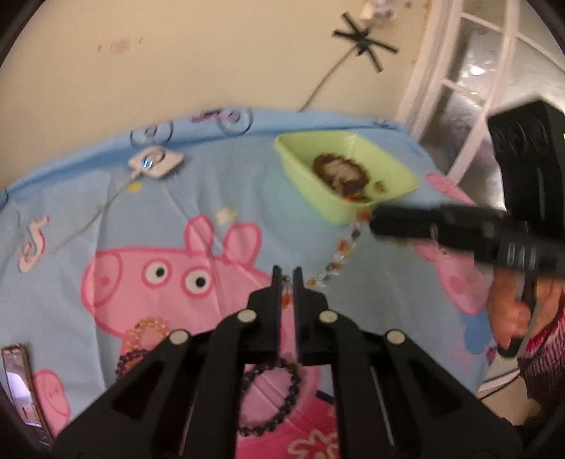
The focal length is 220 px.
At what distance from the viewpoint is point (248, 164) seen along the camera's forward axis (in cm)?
32.3

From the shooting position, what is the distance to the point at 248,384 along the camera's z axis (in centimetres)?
13.2

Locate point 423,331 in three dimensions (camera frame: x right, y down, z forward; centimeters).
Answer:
(14.7, 11.3, 17.7)

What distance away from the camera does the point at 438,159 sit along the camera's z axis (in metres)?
0.566

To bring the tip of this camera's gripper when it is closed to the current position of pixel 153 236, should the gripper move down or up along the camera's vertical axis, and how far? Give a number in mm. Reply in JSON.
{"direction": "up", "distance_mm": 22}

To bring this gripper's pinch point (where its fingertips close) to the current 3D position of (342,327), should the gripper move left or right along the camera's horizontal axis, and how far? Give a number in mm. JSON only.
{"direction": "right", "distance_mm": 21}

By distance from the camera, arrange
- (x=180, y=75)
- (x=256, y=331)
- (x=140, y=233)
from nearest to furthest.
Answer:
(x=256, y=331) → (x=140, y=233) → (x=180, y=75)

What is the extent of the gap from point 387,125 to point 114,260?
671 mm

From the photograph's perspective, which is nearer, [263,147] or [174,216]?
[174,216]

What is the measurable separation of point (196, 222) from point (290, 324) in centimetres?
14.9

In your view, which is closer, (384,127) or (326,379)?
(326,379)

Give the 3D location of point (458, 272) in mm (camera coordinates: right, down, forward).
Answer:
(253, 70, 238)

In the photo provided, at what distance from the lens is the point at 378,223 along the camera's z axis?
0.124m

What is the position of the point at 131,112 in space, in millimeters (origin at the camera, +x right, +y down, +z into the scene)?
(-272, -199, 278)

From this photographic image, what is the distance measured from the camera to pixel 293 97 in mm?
415

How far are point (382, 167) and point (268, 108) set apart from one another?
259mm

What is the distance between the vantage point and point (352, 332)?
0.070 meters

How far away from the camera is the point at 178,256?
0.200 metres

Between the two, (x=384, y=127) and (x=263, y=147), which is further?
(x=384, y=127)

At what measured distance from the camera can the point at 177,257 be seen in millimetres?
199

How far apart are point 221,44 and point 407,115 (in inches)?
22.94

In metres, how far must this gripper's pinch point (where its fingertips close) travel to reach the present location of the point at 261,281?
0.074

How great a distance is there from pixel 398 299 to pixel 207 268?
199 millimetres

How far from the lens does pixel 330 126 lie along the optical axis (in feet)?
1.509

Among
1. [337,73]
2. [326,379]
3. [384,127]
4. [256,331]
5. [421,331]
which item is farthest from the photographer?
[384,127]

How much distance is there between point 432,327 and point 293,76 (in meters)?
0.486

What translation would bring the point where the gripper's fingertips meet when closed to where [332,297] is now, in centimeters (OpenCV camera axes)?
(4.6, 3.5, 6.6)
